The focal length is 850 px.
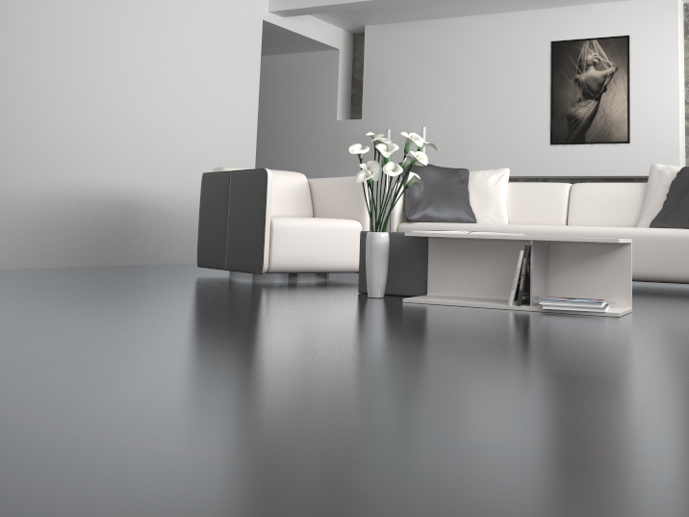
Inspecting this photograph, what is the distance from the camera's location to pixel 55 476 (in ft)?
3.83

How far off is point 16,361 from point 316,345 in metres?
0.77

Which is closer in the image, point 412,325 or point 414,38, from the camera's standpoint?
point 412,325

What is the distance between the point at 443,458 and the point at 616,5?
282 inches

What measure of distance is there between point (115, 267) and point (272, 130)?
361 centimetres

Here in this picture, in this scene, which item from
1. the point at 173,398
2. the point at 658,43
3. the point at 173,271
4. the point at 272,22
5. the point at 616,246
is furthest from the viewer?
the point at 272,22

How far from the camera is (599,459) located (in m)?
1.28

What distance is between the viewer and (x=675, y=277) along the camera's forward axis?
5063 millimetres

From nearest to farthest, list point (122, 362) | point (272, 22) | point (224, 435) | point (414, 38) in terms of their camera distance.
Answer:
point (224, 435) < point (122, 362) < point (272, 22) < point (414, 38)

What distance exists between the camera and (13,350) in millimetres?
2220

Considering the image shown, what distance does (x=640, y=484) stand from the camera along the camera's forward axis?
1159mm

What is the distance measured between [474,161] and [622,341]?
18.8ft

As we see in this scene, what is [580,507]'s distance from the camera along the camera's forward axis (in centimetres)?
106

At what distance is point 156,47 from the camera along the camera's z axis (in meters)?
6.69

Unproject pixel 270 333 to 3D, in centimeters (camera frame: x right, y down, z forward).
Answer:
(-22, 22, 267)

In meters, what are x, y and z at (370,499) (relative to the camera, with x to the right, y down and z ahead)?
(0.03, 0.29, 1.09)

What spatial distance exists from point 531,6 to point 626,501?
7.36m

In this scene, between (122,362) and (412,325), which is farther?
(412,325)

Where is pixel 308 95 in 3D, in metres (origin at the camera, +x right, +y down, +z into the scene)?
(-0.40, -1.79, 9.26)

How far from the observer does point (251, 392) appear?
68.6 inches

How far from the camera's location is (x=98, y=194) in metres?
6.32

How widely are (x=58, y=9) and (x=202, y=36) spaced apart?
151cm

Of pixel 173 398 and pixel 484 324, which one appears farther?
pixel 484 324
